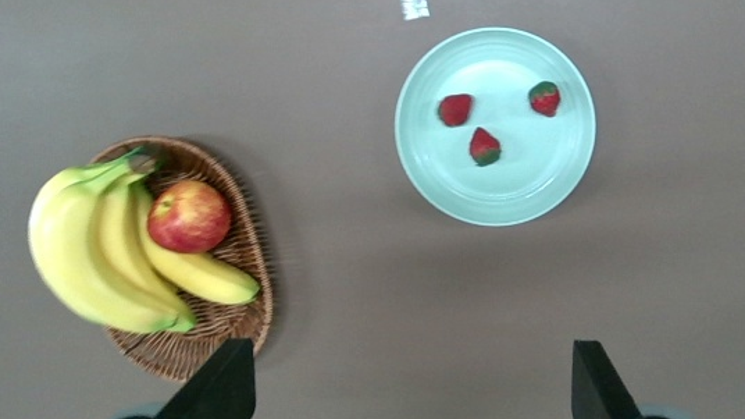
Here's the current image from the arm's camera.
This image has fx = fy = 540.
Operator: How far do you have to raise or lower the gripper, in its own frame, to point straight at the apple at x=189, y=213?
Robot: down 0.036 metres
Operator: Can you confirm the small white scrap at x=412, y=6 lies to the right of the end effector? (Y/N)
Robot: N
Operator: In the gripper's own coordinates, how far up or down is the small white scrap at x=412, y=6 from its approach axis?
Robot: up 0.172 metres
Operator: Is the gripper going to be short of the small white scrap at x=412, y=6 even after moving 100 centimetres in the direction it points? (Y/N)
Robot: N
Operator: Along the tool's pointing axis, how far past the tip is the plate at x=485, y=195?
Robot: about 0.395 metres
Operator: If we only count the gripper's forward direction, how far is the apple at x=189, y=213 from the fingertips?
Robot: about 0.371 metres
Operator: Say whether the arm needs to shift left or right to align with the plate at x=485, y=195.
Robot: right
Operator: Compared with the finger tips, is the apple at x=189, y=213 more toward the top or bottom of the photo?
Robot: top
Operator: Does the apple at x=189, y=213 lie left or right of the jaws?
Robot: left
